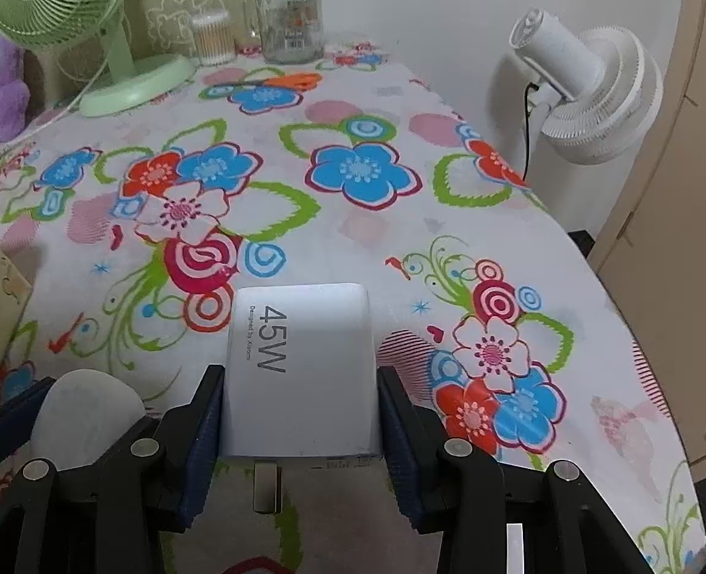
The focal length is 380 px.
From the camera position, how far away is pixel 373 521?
0.13 meters

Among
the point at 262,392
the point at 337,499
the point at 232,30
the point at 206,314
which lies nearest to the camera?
the point at 262,392

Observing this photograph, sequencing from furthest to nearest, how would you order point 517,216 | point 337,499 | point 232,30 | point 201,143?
1. point 232,30
2. point 201,143
3. point 517,216
4. point 337,499

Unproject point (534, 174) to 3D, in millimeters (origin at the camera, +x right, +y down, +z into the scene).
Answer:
(501, -296, 902)

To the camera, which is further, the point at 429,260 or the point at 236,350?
the point at 429,260

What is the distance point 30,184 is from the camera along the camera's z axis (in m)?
0.27

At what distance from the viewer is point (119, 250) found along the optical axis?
208mm

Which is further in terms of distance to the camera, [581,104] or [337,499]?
[581,104]

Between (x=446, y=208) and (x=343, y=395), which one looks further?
(x=446, y=208)

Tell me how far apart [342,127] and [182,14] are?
0.39m

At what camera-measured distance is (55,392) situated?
0.341 ft

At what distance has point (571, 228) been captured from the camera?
113.1cm

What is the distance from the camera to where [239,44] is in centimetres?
47.7

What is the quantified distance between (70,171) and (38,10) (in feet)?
0.64

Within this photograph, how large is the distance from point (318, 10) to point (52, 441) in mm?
495

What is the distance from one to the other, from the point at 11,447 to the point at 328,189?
23.1 cm

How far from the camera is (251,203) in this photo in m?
0.24

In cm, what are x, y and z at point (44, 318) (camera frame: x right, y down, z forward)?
(-18.7, 2.1, 17.3)

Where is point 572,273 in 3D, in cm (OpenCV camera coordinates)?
(13.8, -0.7, 20.7)

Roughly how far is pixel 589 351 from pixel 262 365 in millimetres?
171

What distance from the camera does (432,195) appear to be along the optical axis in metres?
0.25

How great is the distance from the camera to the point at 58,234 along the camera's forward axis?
0.715 feet

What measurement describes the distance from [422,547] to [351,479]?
4.2 cm
